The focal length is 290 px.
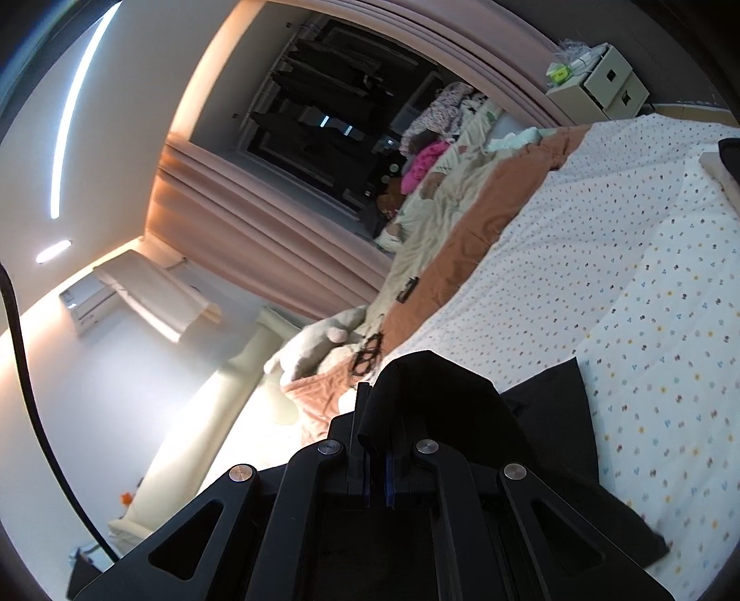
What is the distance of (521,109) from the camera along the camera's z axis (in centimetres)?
100.8

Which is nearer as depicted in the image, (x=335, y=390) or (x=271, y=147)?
(x=335, y=390)

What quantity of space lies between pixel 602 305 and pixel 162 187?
7.884 feet

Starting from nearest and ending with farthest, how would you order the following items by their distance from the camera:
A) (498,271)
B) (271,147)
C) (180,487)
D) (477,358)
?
1. (477,358)
2. (498,271)
3. (180,487)
4. (271,147)

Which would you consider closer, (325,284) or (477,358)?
(477,358)

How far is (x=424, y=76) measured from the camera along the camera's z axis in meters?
1.72

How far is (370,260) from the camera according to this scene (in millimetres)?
1671

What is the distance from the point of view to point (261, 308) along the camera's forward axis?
6.549ft

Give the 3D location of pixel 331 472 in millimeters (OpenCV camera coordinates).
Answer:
(-12, 44, 72)

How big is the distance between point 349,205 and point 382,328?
5.633 feet

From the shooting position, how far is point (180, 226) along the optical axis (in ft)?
5.50

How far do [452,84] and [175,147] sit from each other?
1.87m

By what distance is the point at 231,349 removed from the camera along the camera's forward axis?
173.1 centimetres

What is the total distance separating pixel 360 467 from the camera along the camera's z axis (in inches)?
2.93

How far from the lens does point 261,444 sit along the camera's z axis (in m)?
1.24

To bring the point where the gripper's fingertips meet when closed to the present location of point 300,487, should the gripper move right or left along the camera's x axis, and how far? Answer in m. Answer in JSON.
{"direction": "left", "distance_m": 0.019}

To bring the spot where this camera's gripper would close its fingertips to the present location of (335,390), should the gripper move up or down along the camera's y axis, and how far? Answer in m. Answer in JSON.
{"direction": "down", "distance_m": 0.257}

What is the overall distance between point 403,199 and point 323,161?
61.7 cm

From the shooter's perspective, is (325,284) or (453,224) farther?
(325,284)

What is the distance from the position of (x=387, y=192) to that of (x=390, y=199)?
12.2 cm

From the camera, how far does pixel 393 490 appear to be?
0.214 feet

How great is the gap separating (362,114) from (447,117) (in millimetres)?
575

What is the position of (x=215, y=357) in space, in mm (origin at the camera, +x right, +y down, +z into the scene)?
(-1018, 253, 1620)

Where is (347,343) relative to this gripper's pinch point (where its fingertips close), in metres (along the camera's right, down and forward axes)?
(-0.126, 0.083, 1.219)

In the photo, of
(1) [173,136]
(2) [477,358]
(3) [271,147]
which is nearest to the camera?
(2) [477,358]

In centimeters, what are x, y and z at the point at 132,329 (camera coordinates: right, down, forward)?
(-153.5, 7.1, 133.1)

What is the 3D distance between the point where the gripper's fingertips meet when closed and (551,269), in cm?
48.8
